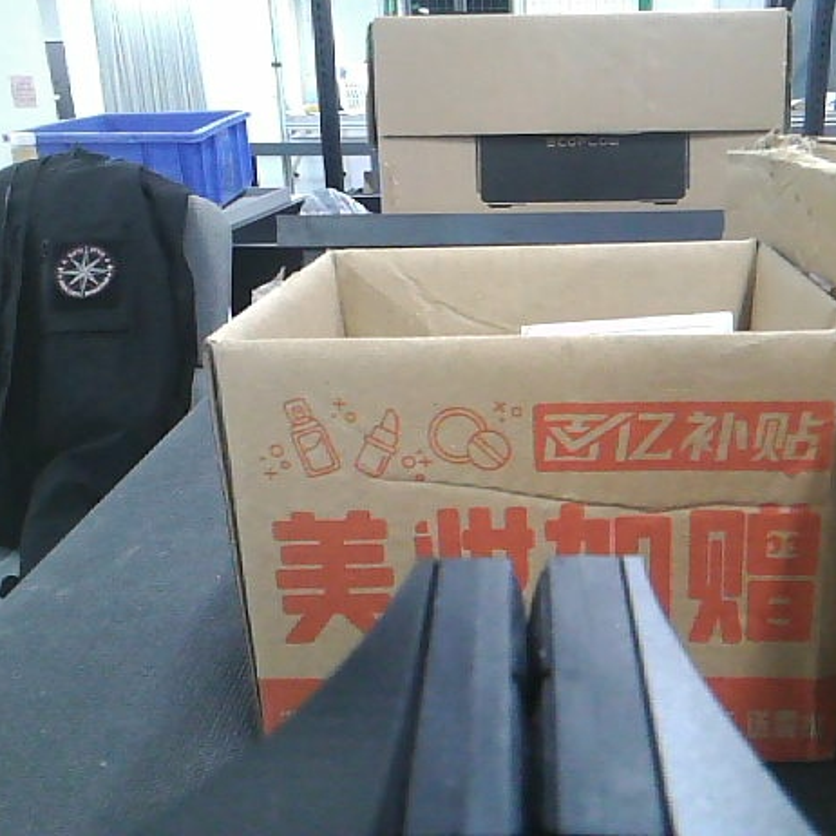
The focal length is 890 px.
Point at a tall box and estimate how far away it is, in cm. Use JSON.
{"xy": [538, 113], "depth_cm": 102.9}
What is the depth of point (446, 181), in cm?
109.2
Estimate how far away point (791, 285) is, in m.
0.371
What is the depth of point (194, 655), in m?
0.400
